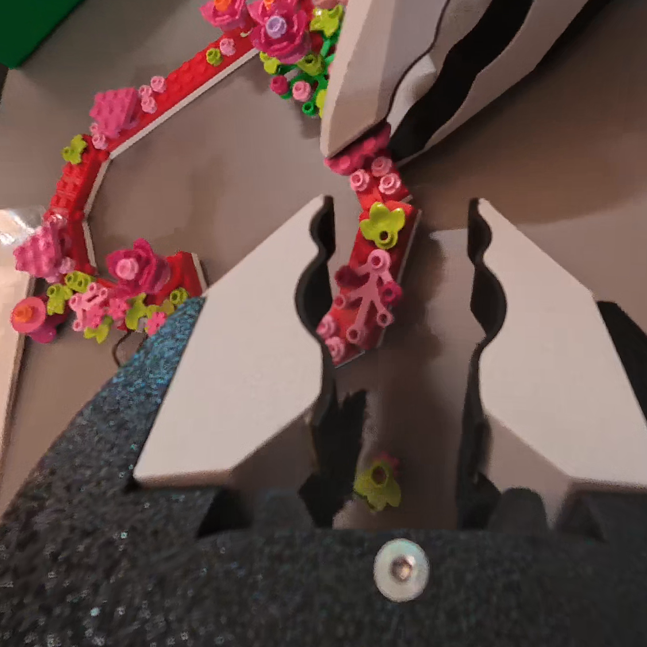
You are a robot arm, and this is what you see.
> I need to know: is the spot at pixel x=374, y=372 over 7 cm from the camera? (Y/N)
Y.
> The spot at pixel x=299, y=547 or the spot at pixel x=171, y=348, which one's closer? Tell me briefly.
It looks like the spot at pixel x=299, y=547 is nearer.
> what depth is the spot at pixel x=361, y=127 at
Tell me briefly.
Around 13.4 cm.
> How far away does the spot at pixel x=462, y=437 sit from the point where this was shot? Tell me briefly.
Its depth is about 14.4 cm.
